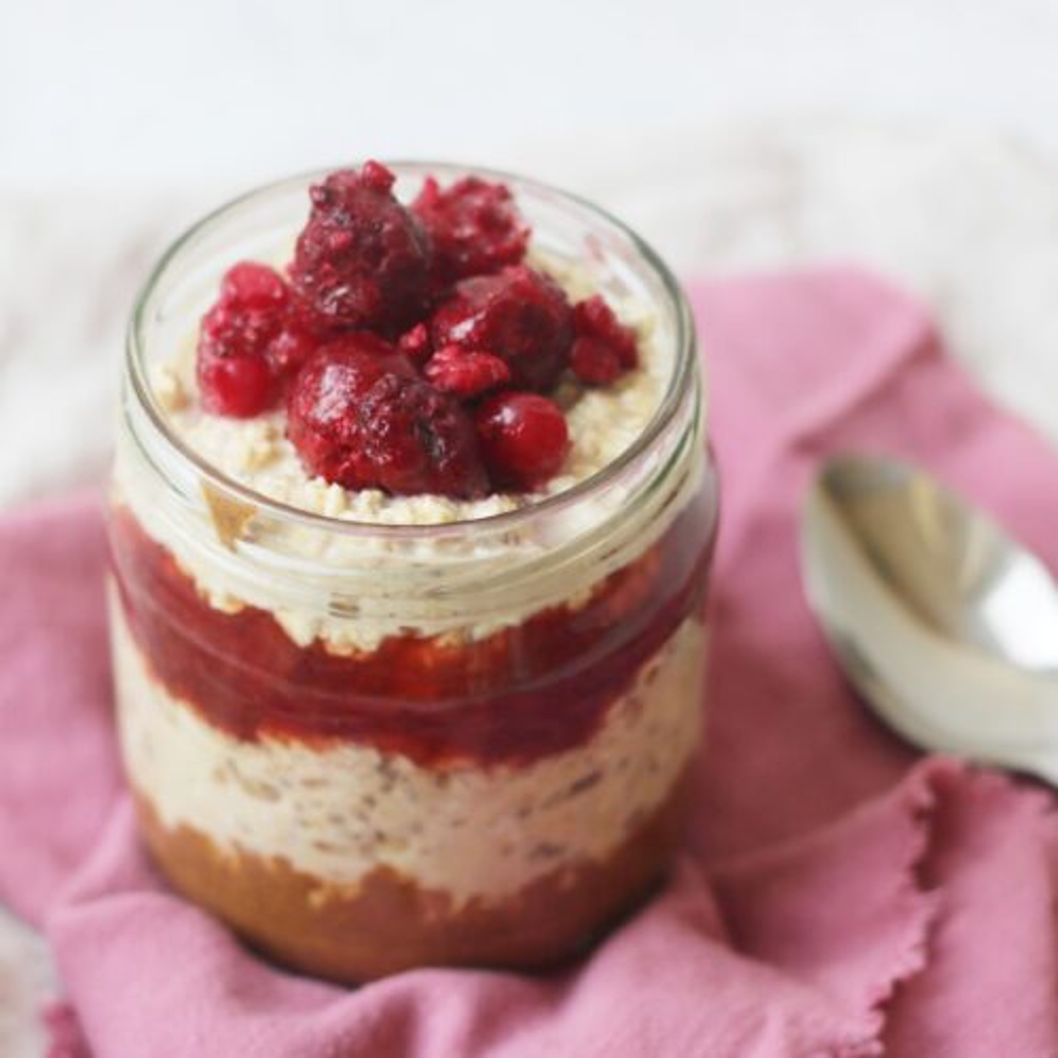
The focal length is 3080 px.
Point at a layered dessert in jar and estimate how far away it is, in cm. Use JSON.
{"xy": [409, 570], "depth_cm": 36.9}
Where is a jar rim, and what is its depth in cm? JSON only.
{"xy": [455, 525], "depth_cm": 36.6}
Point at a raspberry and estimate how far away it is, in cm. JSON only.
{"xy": [381, 424], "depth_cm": 37.1}
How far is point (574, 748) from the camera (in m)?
0.40
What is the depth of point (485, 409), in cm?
38.1
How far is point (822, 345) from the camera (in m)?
0.51
